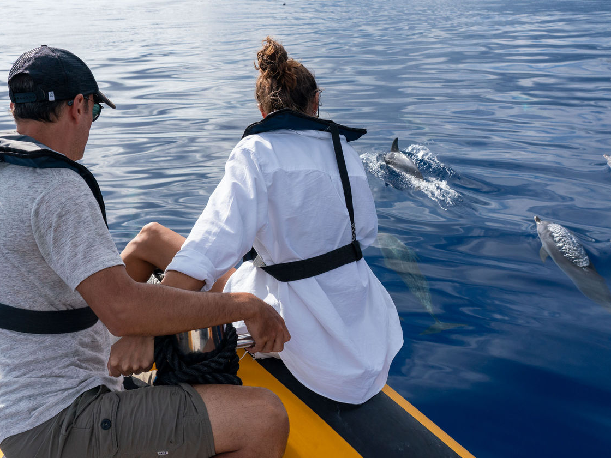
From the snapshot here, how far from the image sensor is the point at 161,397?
213 centimetres

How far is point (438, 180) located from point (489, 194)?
80cm

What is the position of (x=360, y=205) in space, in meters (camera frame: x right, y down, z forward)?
(0.25, -0.11, 2.76)

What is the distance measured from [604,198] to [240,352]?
639cm

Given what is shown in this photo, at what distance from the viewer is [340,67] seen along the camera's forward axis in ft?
60.8

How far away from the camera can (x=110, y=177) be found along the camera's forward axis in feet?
30.2

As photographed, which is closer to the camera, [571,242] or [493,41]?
[571,242]

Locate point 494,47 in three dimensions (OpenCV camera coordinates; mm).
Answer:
(6686, -6439, 21215)

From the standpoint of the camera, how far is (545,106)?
1321 centimetres

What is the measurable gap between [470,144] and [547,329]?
6.44 metres

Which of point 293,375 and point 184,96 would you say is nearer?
point 293,375

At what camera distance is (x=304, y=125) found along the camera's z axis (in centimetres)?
265

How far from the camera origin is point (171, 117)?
1308 centimetres

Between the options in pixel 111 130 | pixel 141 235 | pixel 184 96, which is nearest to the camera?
pixel 141 235

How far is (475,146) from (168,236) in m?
8.30

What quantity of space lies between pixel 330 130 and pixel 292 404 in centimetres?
127

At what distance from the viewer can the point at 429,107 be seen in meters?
13.3

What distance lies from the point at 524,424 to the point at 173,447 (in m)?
2.27

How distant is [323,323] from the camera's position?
101 inches

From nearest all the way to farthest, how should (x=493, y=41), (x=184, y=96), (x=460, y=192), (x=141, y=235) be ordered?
(x=141, y=235), (x=460, y=192), (x=184, y=96), (x=493, y=41)

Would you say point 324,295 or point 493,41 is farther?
point 493,41

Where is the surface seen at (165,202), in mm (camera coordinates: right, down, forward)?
(-1974, -381, 8158)

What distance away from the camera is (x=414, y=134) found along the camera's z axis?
11.2 meters
